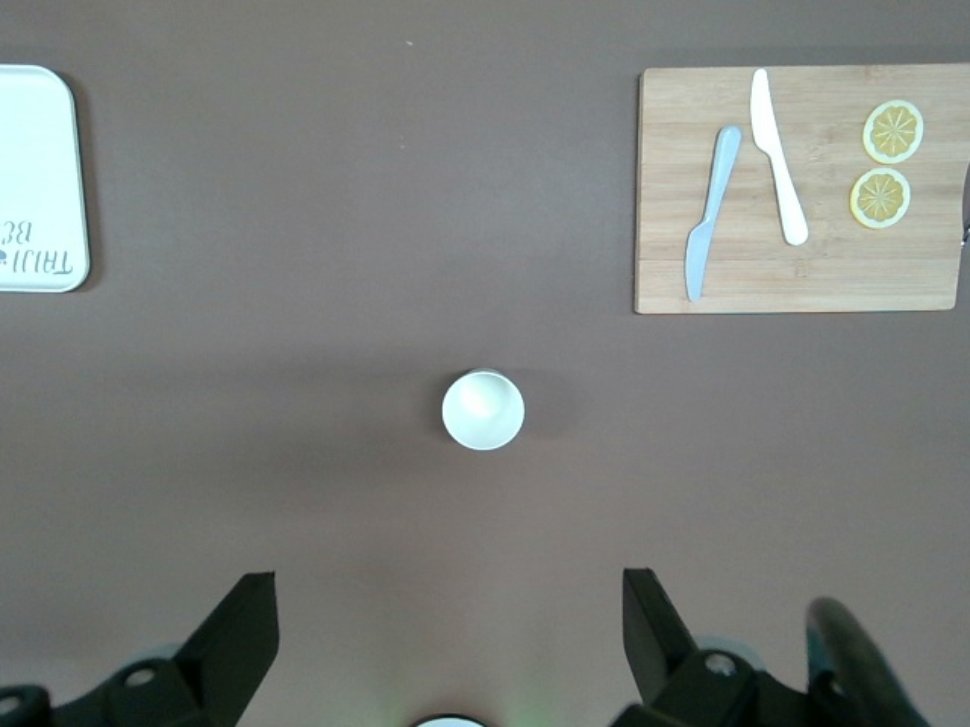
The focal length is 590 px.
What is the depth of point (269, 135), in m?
0.589
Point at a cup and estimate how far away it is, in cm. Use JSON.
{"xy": [482, 408], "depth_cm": 60.5}
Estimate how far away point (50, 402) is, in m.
0.635
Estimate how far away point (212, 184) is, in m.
0.596
